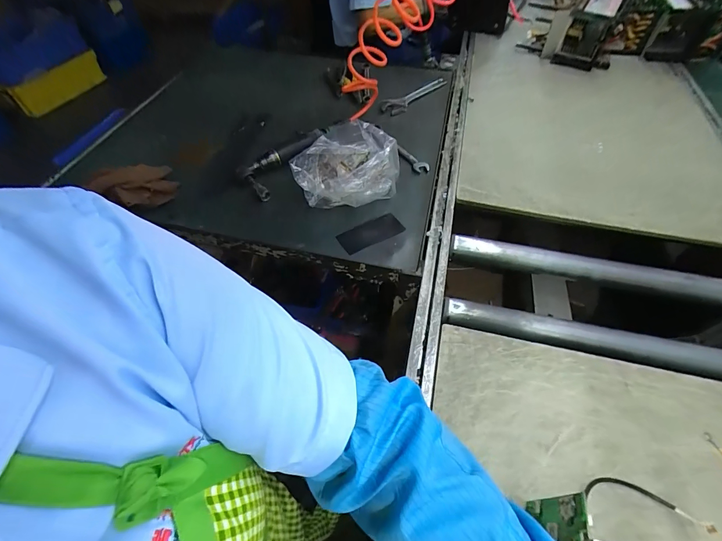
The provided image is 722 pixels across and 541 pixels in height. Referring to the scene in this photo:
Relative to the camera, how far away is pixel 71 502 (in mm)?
141

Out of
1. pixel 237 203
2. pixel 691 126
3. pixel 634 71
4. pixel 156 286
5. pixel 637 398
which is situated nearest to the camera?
pixel 156 286

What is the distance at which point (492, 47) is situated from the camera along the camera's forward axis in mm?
1052

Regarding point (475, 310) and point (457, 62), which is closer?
point (475, 310)

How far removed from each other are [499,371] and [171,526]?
434 mm

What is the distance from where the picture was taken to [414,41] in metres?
1.193

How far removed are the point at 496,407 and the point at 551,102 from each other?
0.808m

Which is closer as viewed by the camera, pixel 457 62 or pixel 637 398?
pixel 637 398

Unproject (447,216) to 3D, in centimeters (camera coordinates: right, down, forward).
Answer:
(17.1, -10.6, 68.1)

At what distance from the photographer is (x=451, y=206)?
0.691 m

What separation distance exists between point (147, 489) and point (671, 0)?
1.572 meters

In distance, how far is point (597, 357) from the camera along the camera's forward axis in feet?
1.668

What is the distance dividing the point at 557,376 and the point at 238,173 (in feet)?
2.196

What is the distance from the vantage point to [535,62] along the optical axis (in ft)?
3.434

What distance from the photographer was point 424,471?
0.769 feet

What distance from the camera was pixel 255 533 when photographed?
0.227 meters

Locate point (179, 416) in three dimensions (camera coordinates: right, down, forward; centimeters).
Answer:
(-9.0, 7.3, 17.2)

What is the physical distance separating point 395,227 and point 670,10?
3.621 ft

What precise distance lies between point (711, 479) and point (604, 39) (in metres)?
1.100

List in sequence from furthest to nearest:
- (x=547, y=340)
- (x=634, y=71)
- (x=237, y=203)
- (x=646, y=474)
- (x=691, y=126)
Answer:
(x=634, y=71), (x=691, y=126), (x=237, y=203), (x=547, y=340), (x=646, y=474)

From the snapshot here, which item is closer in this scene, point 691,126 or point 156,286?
point 156,286

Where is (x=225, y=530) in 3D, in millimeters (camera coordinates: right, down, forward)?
(-76, 146, 195)

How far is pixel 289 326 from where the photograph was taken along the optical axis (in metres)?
0.236
